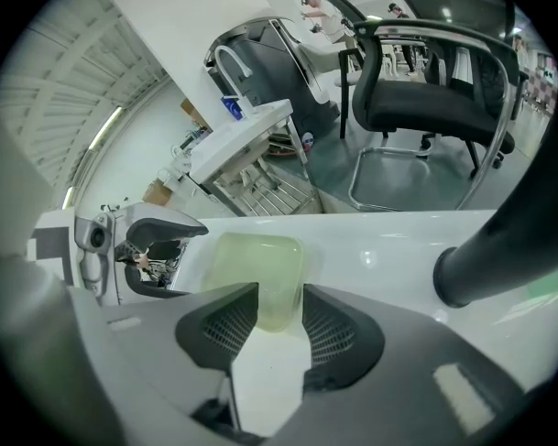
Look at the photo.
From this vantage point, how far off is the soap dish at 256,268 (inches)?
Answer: Its depth is about 5.1 inches.
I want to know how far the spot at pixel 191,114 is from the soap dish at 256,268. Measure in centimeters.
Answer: Straight line: 252.0 centimeters.
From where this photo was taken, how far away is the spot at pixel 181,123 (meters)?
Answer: I'd say 2.936 meters.
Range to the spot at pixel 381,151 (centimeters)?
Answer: Around 69.3 centimeters.
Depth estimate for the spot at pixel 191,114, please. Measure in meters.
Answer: Its depth is about 1.522 meters.
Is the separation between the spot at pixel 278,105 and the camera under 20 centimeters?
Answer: No.
